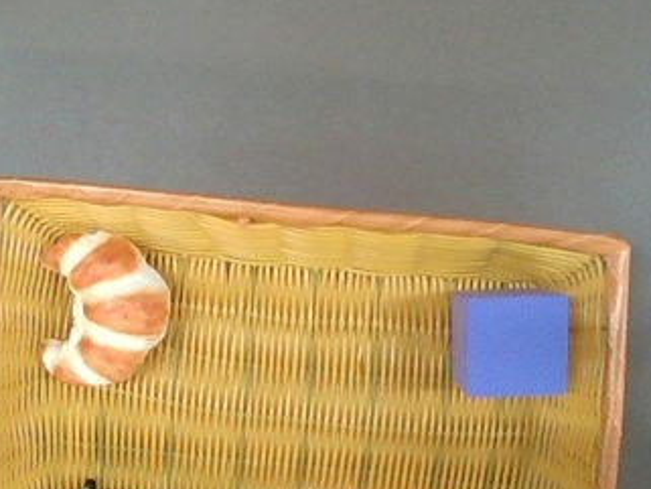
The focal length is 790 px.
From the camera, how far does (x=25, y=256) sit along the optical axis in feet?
1.65

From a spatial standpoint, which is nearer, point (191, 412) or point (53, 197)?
point (53, 197)

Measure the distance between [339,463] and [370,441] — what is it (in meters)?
0.03

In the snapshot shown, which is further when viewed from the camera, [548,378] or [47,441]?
[47,441]

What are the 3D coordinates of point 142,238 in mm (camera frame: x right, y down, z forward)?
(-119, -3, 515)

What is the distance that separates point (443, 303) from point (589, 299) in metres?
0.10

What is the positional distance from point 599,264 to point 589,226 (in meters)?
0.06

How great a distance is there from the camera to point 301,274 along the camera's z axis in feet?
1.74

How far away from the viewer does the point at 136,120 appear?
0.53 meters

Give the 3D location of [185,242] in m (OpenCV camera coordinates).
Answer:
(-0.091, 0.000, 0.515)

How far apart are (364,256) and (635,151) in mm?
197

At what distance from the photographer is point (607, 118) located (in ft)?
1.76

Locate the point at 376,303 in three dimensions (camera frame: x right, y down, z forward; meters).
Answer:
(0.034, 0.040, 0.530)

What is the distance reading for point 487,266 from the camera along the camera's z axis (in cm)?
50.8

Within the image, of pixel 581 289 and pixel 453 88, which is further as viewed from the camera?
pixel 453 88

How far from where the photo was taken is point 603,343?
0.47m

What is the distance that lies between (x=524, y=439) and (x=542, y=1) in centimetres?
29.1

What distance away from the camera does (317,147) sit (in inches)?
21.06

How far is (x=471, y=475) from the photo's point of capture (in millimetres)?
528

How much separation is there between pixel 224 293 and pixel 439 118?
18.5 cm

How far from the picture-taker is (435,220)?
1.548ft
